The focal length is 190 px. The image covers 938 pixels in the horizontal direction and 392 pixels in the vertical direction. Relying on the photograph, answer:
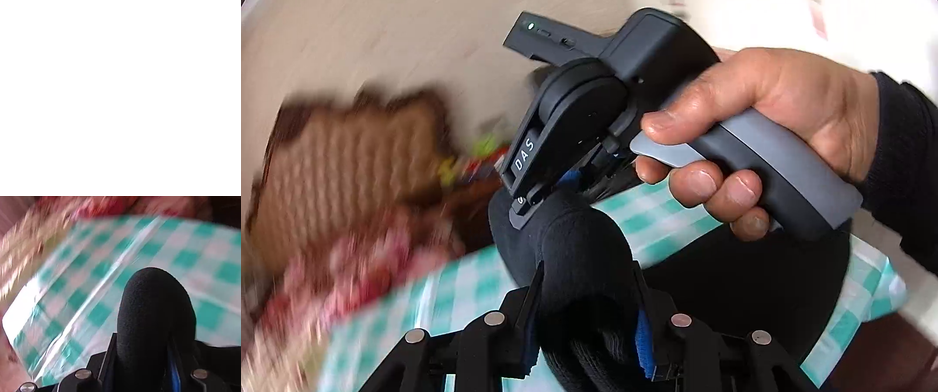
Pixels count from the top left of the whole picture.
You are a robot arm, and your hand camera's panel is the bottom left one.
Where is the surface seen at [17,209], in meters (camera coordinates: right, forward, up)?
(-1.549, 2.266, 1.220)

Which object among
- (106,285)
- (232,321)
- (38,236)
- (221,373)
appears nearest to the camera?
(221,373)

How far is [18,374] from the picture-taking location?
69.9cm

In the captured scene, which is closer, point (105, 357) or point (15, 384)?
point (105, 357)

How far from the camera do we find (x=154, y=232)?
1.818 feet

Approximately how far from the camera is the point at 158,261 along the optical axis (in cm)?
47.9

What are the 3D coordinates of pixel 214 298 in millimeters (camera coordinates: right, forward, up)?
(191, 352, -9)

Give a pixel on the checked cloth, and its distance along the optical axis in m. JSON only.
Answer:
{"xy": [234, 282], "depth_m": 0.347}

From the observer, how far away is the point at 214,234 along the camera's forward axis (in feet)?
1.447

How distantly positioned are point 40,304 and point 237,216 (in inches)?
43.37

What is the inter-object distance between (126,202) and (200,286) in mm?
674

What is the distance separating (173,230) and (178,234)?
28 mm

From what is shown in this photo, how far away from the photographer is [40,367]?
0.473 m

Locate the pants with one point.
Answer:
(155,300)

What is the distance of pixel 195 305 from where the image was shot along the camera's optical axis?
0.365 m

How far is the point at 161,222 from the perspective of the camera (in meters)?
0.572

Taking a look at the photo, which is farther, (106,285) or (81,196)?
(81,196)

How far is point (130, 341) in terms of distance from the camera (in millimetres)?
107

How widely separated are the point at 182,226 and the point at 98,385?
21.08 inches
